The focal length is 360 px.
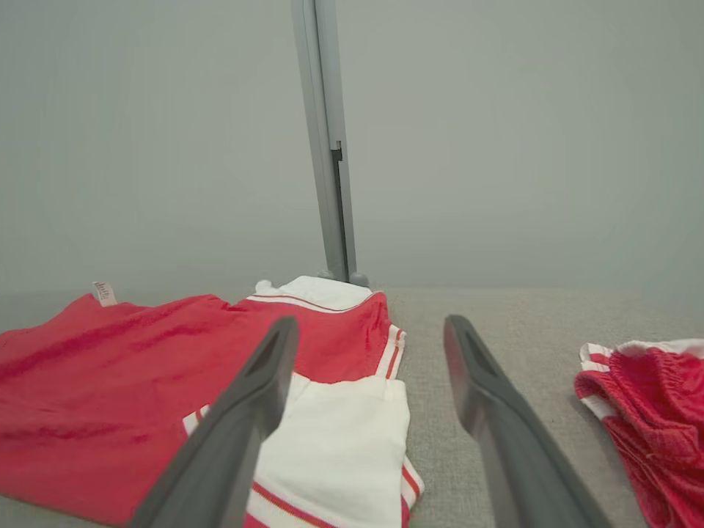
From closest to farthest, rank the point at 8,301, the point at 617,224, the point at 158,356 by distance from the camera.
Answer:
1. the point at 158,356
2. the point at 8,301
3. the point at 617,224

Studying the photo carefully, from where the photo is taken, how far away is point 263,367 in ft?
0.28

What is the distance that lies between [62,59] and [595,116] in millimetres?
972

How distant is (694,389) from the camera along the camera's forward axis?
203mm

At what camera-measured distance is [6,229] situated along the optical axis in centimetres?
89.3

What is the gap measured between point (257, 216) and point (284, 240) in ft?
0.24

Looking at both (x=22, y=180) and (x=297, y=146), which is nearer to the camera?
(x=297, y=146)

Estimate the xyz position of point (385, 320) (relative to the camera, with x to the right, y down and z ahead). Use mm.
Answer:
(29, 51, 325)

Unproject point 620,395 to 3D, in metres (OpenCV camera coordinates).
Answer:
(0.160, 0.078, 0.202)

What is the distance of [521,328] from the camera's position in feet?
1.09

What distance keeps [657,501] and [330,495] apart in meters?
0.17

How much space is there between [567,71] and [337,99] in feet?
1.23

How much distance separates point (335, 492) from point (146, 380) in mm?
184

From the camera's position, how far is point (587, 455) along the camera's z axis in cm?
20.2

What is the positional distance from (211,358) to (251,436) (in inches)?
9.90

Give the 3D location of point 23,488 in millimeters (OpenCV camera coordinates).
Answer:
(-200, 136, 204)

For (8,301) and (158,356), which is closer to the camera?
(158,356)

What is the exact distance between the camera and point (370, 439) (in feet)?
0.70

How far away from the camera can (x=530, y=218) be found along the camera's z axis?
2.178ft

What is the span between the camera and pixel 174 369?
11.35 inches

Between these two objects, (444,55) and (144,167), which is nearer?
(444,55)

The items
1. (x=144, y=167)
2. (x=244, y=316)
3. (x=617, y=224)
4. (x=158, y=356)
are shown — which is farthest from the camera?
(x=144, y=167)

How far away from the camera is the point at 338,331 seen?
0.31 m
